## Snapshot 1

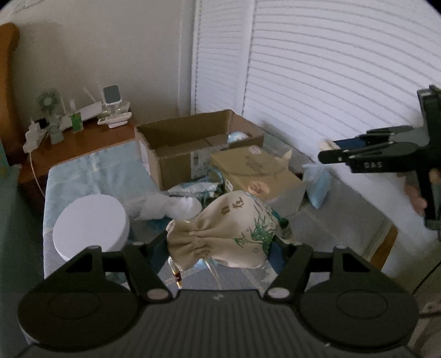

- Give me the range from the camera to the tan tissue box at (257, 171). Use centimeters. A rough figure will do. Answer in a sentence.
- The depth is 30 centimeters.
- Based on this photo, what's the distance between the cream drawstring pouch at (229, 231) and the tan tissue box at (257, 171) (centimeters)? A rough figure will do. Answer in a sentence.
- My estimate is 18 centimeters.
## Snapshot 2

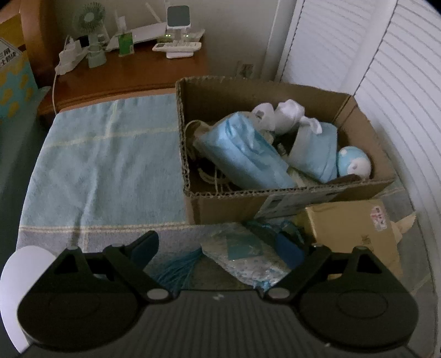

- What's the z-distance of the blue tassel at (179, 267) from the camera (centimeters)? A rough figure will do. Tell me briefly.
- Approximately 16 centimeters.
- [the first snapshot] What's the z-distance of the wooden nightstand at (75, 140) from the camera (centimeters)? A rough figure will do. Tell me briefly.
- Roughly 57 centimeters from the viewpoint.
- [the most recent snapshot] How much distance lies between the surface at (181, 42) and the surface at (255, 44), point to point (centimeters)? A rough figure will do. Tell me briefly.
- 37 centimeters
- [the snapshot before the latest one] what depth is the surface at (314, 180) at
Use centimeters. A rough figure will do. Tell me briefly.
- Close to 32 centimeters.
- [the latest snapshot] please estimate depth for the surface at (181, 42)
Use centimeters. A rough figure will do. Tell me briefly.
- Close to 47 centimeters.
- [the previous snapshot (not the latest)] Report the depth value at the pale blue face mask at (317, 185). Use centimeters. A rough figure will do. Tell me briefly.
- About 32 centimeters from the camera.
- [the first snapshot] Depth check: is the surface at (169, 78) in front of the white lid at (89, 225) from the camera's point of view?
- no
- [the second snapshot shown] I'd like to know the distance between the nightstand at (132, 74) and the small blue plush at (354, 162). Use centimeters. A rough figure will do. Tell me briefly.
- About 49 centimeters apart.
